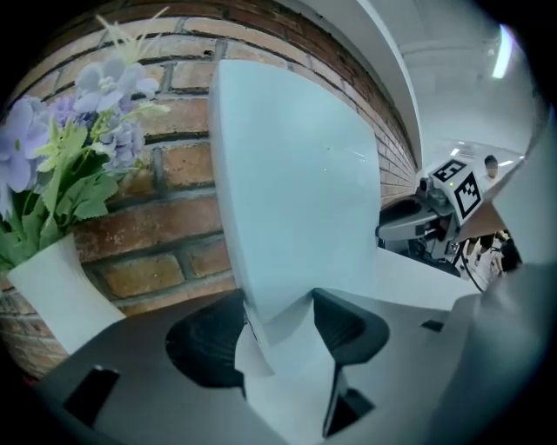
If you measured straight from the spot near (296, 182) to the spot at pixel (287, 142) with a ruler, what would you get? Answer: I'd say 2.9 centimeters.
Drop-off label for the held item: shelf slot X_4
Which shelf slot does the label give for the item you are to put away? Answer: X_4
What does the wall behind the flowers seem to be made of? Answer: It seems to be made of bricks with mortar between them.
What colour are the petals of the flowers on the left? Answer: Pale purple
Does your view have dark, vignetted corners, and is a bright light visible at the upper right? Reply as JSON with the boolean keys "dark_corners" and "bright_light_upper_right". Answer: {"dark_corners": true, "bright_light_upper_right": true}
